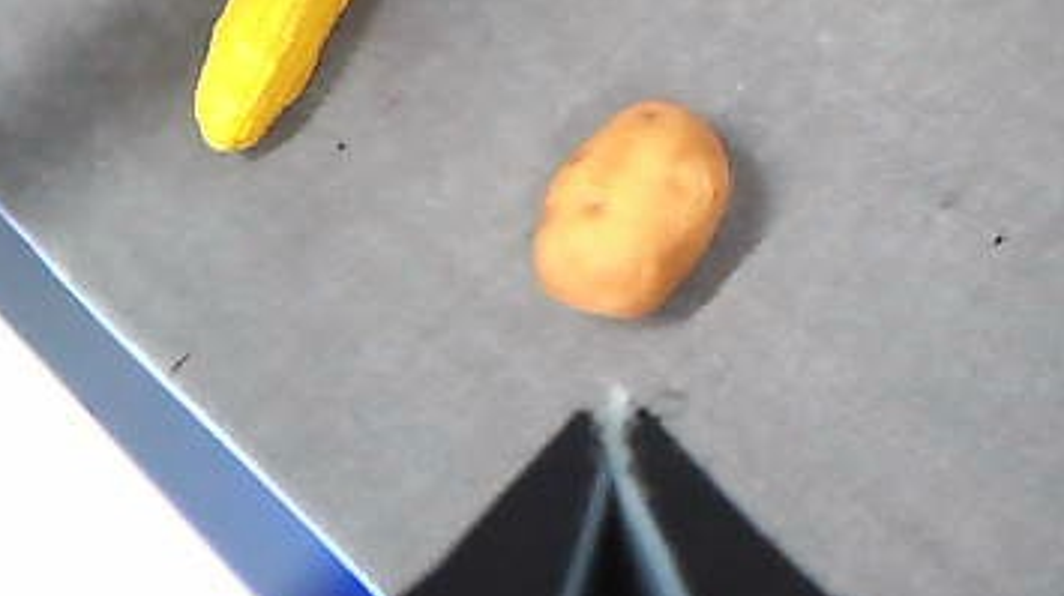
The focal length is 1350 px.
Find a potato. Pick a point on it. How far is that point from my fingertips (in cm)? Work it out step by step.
Where the fingertips would meet: at (616, 442), depth ≈ 13.4 cm
Potato: at (636, 202), depth ≈ 49.0 cm
Ahead = object depth - fingertip depth = 49.0 - 13.4 = 35.6 cm
Right of the fingertips ≈ 0.7 cm
Down from the fingertips ≈ -1.9 cm
Straight-line distance = sqrt(ahead^2 + right^2 + down^2) = sqrt(35.6^2 + 0.7^2 + (-1.9)^2) = 35.7 cm
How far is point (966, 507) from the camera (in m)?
0.474
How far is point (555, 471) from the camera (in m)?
0.112
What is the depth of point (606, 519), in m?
0.111
